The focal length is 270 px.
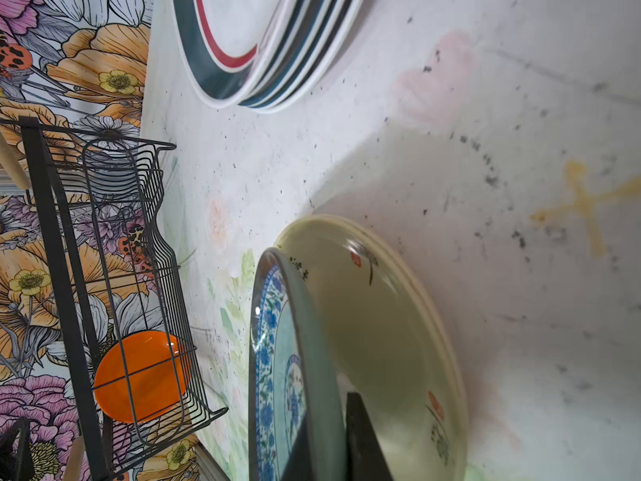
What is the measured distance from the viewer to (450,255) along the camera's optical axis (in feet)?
0.355

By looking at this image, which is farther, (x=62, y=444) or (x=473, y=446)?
(x=62, y=444)

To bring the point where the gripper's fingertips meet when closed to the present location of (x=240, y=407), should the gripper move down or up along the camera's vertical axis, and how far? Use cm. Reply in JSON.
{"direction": "down", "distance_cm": 15.6}

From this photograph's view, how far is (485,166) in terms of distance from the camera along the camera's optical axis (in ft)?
0.313

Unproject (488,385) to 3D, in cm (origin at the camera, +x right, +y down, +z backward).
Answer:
(6.7, 5.4, -10.1)

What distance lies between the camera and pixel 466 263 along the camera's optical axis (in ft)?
0.340

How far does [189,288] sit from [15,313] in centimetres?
48.2

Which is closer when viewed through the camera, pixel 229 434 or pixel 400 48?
pixel 400 48

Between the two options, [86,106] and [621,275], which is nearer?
[621,275]

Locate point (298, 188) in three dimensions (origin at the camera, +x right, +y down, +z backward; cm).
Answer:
(-1.5, -3.3, -19.0)

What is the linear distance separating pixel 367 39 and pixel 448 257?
10.1 centimetres

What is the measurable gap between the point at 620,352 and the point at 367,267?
0.286ft

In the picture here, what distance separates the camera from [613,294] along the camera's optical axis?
72 mm

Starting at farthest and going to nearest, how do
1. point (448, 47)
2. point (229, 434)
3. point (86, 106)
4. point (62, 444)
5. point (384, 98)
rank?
point (62, 444)
point (86, 106)
point (229, 434)
point (384, 98)
point (448, 47)

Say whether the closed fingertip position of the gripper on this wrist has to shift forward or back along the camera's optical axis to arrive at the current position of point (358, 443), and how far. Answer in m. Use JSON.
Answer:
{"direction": "back", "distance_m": 0.026}

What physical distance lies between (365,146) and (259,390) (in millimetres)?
157

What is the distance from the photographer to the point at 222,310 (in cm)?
36.4

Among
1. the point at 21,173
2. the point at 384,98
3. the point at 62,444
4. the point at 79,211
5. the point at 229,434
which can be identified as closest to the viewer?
the point at 384,98

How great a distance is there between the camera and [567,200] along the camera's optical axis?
79 mm

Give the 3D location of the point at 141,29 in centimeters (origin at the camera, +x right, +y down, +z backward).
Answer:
(-27.9, -30.9, -45.5)

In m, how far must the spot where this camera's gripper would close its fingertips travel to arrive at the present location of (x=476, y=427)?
0.067

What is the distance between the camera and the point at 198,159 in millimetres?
352

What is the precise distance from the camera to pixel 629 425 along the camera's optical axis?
2.81 inches

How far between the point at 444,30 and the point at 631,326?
0.357ft

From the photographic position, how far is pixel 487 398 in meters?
0.102

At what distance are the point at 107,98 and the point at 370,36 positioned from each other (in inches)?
25.05

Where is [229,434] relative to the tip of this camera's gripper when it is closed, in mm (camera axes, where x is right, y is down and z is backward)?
(-148, 233, -331)
